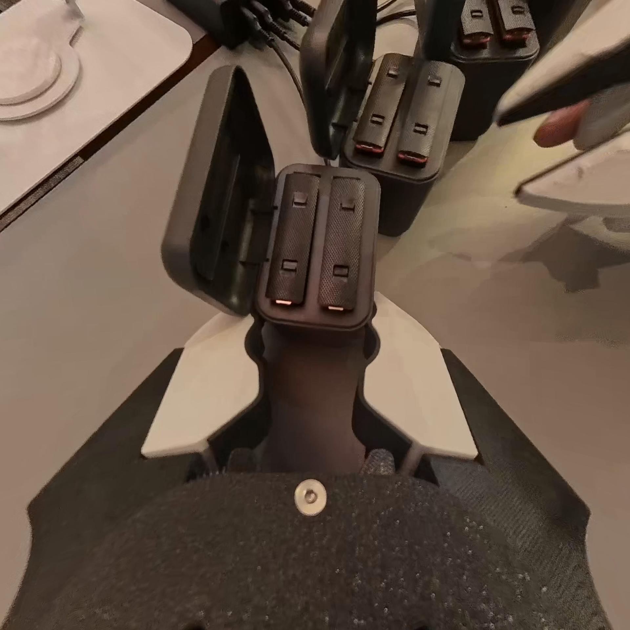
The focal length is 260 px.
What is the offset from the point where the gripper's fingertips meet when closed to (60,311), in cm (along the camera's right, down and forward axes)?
(-15.2, 0.7, 1.6)

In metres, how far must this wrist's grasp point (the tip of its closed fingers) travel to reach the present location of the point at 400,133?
0.087

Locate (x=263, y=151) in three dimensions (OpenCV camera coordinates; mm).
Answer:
(-21, -69, 111)

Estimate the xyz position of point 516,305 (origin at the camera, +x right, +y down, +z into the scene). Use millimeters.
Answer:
(116, -5, 152)

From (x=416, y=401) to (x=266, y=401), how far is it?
42 millimetres

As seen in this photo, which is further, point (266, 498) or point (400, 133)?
point (400, 133)

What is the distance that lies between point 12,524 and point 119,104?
26.6cm

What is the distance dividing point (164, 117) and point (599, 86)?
0.241 m

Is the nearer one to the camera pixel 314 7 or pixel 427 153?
pixel 427 153

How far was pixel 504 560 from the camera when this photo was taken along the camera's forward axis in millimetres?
42

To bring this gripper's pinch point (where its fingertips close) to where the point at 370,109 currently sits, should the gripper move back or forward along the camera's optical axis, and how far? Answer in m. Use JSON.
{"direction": "back", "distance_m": 0.021}

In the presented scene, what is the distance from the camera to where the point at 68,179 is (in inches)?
7.23

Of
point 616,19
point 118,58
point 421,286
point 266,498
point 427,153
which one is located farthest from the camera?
point 118,58

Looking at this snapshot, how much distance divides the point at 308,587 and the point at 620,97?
0.544 feet

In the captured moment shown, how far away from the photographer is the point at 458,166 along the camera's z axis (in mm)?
178

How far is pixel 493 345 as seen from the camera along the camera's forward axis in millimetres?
147

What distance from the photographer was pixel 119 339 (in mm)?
154

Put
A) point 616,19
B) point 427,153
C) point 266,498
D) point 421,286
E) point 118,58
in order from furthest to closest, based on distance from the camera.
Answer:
1. point 118,58
2. point 421,286
3. point 427,153
4. point 616,19
5. point 266,498

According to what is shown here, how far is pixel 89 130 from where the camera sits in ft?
0.621

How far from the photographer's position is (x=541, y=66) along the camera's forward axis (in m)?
0.079

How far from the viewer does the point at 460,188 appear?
17.4 cm

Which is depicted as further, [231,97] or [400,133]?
[400,133]

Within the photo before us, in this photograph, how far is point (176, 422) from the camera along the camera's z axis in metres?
0.065

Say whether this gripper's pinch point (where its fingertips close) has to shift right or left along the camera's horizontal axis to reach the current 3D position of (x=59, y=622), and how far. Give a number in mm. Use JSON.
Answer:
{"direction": "left", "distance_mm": 33}

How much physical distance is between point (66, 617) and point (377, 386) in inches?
2.73

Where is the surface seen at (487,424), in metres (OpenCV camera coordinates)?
(0.044, 0.028, 0.067)

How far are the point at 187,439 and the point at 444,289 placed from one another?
149 millimetres
